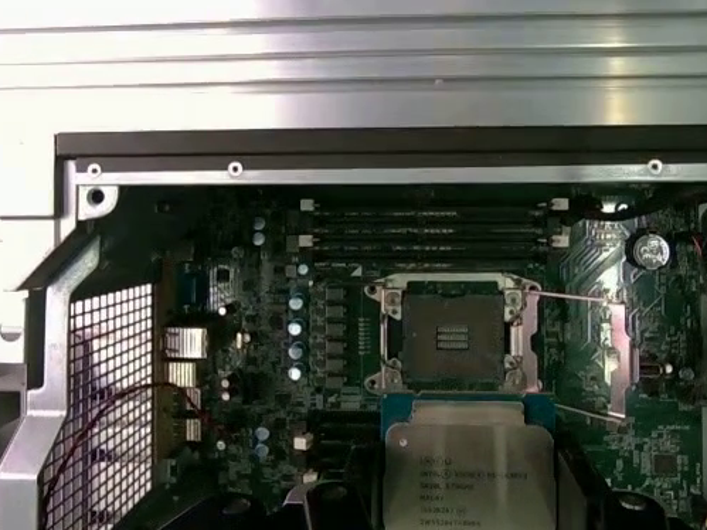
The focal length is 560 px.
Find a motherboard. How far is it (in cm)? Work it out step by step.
Pixel: (329, 303)
Edge pixels: (166, 341), (699, 354)
Size in the image = √((699 - 166)² + (354 - 341)²) = 533 px
Physical size ≈ 30.1 cm
Depth = focal length · physical size / size in the image = 560 · 30.1 / 533 = 31.6 cm
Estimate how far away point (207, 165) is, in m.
0.188
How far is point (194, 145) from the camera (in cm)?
18.8
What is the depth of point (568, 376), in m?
0.323
